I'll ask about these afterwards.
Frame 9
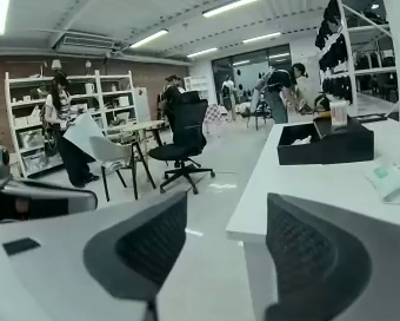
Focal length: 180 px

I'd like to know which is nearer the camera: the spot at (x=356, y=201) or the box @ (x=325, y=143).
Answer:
Of the spot at (x=356, y=201) and the box @ (x=325, y=143), the one in front from the camera's view is the spot at (x=356, y=201).
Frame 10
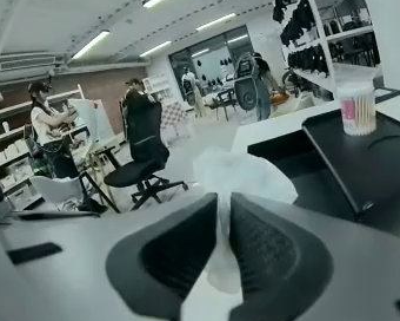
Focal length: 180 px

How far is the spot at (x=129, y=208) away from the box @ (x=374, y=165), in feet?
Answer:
Straight-line distance, the spot at (x=129, y=208) to the box @ (x=374, y=165): 7.4 ft.
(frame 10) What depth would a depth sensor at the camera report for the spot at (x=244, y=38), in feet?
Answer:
The spot at (x=244, y=38) has a depth from the camera of 14.2 ft.
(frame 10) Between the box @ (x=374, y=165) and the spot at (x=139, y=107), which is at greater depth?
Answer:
Of the box @ (x=374, y=165) and the spot at (x=139, y=107), the camera is farther from the spot at (x=139, y=107).
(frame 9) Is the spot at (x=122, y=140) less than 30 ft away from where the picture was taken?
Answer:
yes
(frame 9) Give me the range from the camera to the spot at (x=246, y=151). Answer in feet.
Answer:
The depth of the spot at (x=246, y=151) is 9.8 ft.
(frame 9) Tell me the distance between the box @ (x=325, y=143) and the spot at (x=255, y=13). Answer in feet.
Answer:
Between the box @ (x=325, y=143) and the spot at (x=255, y=13), the distance is 16.5 ft.
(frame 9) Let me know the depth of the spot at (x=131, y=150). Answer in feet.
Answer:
The estimated depth of the spot at (x=131, y=150) from the camera is 6.2 ft.
